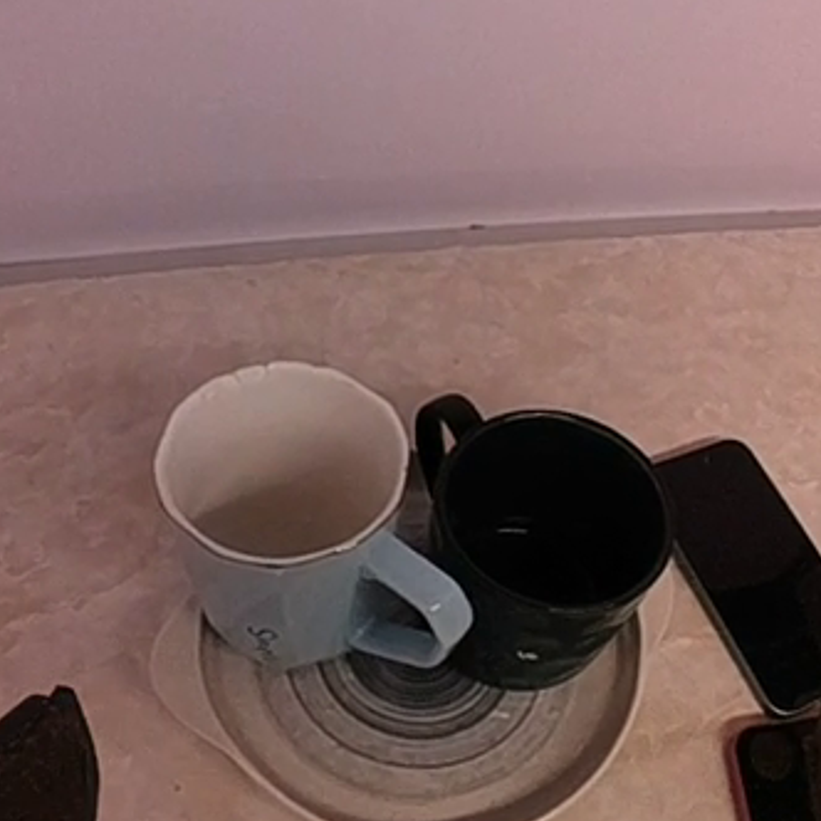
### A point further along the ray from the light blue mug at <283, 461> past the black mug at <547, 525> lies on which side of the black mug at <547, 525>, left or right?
Right

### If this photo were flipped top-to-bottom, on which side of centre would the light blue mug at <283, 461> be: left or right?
Left

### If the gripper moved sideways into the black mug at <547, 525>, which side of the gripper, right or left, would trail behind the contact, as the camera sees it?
Left

